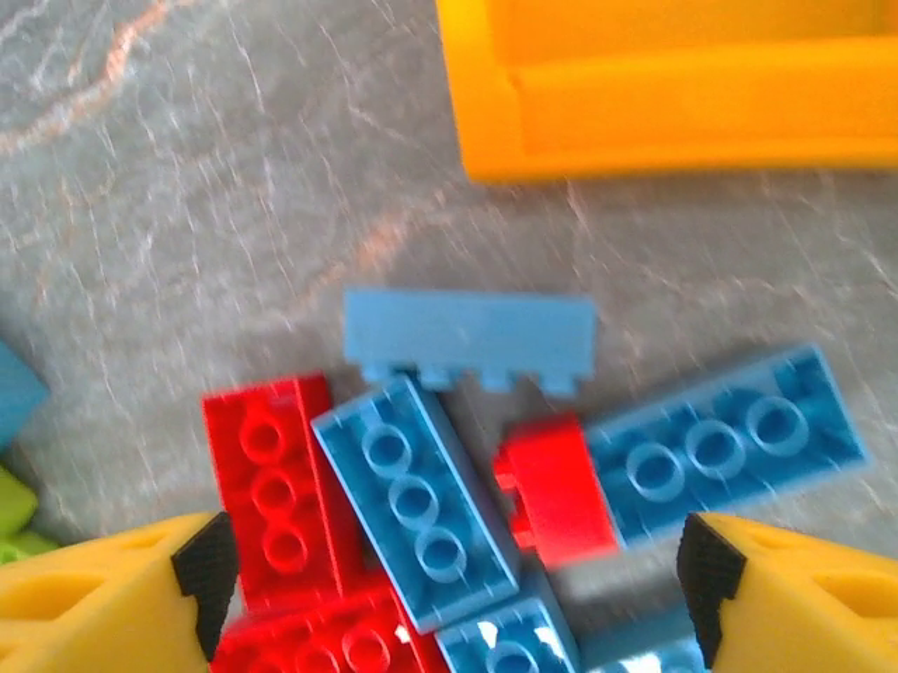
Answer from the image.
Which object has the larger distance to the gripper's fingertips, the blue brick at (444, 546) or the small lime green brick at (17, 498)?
small lime green brick
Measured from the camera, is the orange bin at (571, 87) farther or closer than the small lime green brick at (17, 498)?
closer
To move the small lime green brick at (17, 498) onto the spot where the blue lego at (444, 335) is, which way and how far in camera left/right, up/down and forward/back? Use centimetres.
right by 15.0, then up by 5.7, then back by 5.0
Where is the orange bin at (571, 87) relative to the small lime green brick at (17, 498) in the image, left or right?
right
